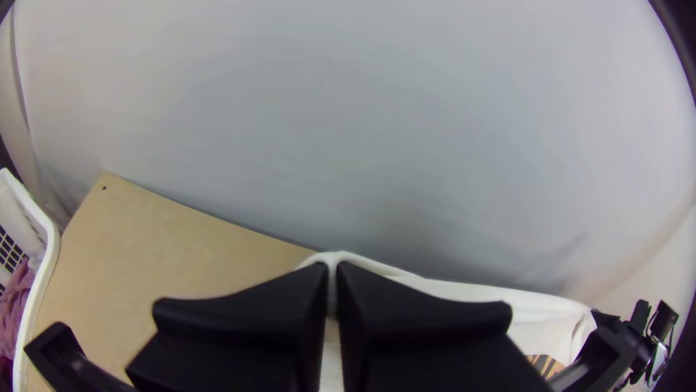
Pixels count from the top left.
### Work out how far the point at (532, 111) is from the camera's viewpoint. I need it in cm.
16.5 centimetres

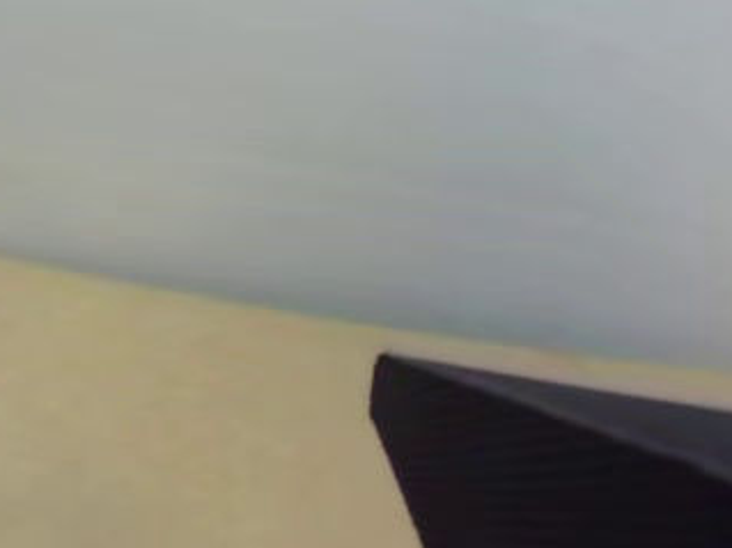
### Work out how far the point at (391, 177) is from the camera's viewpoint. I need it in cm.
60.1 centimetres

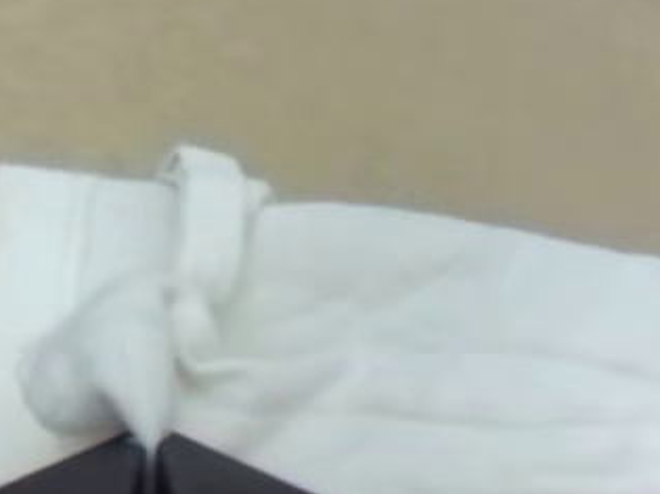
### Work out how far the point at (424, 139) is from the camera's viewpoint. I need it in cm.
28.4 centimetres

